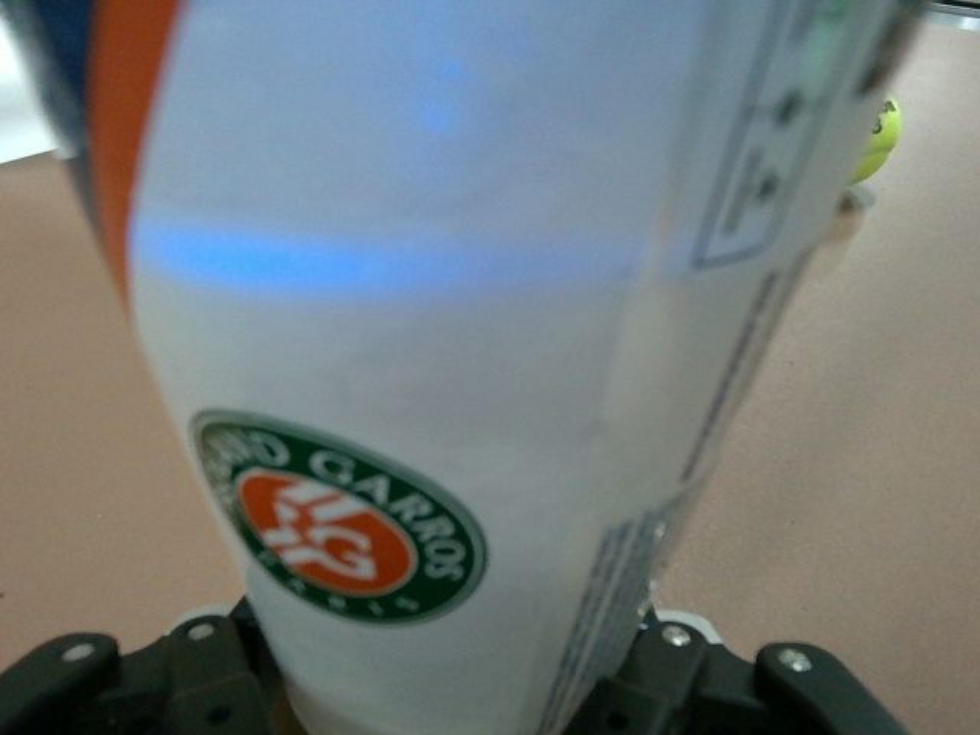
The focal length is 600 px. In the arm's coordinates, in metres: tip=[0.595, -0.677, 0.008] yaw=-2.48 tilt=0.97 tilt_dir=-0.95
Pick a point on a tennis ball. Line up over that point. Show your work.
Tennis ball: pixel (893, 118)
Spot straight below the gripper: (457, 609)
Gap right in the image ≈ 0.257 m
Gap up in the image ≈ 0.289 m
Image right, in the arm's axes = (cos(yaw), sin(yaw)) = (cos(-2.48), sin(-2.48)) = (-0.789, -0.614)
Image up, in the arm's axes = (-sin(yaw), cos(yaw)) = (0.614, -0.789)
Move = gap right × image right + gap up × image up = 0.257 × (-0.789, -0.614) + 0.289 × (0.614, -0.789) = (-0.025, -0.386) m
Goal = tip + move = (0.595, -0.677) + (-0.025, -0.386) = (0.570, -1.063) m
Length of the move = √((-0.025)² + (-0.386)²) = 0.387 m
Lined up already (within 0.02 m)? 0.387 ≥ 0.02, so no
